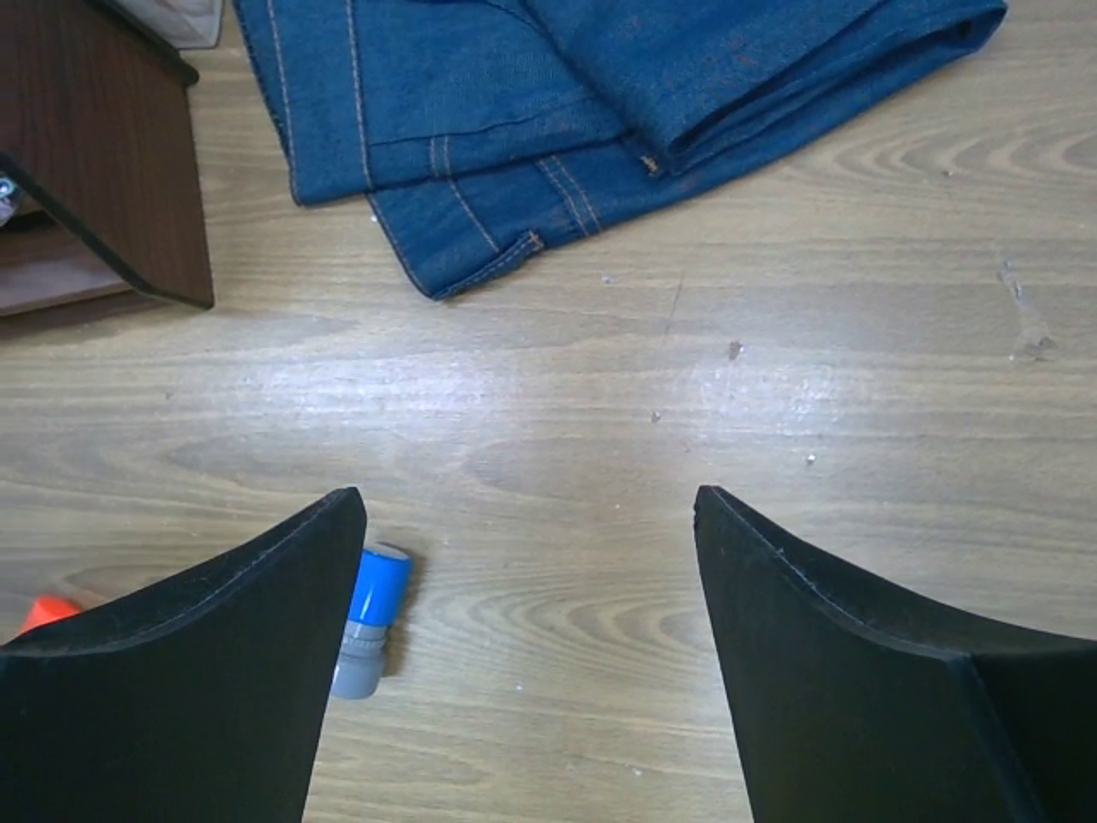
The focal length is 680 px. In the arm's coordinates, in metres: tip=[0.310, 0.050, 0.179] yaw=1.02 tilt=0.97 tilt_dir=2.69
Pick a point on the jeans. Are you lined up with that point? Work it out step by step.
Jeans: pixel (504, 129)
Spot straight below the gripper: (594, 490)
Gap right in the picture: about -0.037 m
Gap up in the picture: about 0.166 m
Picture right, in the arm's axes = (cos(yaw), sin(yaw)) = (cos(1.02), sin(1.02)) = (0.523, 0.852)
Picture up, in the arm's axes = (-sin(yaw), cos(yaw)) = (-0.852, 0.523)
Move = gap right * picture right + gap up * picture up = -0.037 * (0.523, 0.852) + 0.166 * (-0.852, 0.523) = (-0.161, 0.055) m
Target = tip + move = (0.310, 0.050) + (-0.161, 0.055) = (0.149, 0.105) m
Distance to move = sqrt((-0.161)^2 + 0.055^2) = 0.170 m
Lined up (within 0.02 m)? 0.170 >= 0.02, so no
